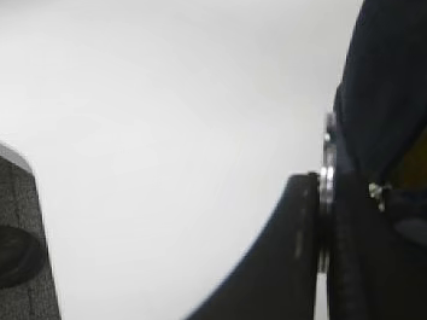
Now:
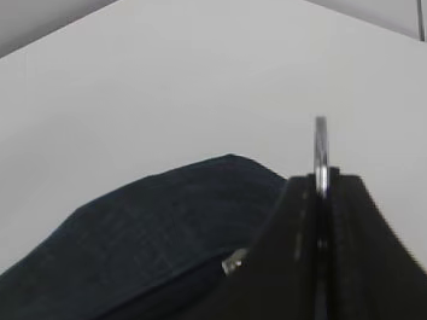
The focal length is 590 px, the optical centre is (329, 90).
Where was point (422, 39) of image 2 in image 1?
out of view
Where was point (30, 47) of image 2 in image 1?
out of view
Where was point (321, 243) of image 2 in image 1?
on the gripper
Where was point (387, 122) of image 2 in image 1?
out of view
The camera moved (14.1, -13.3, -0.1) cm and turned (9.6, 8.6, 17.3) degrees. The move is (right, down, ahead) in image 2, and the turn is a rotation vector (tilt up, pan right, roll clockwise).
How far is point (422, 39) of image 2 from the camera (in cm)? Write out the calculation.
Match in image 1: out of view, so can't triangulate
Estimated depth ≈ 59.4 cm
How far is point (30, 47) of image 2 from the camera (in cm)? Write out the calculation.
Match in image 1: out of view, so can't triangulate
Estimated depth ≈ 73.6 cm
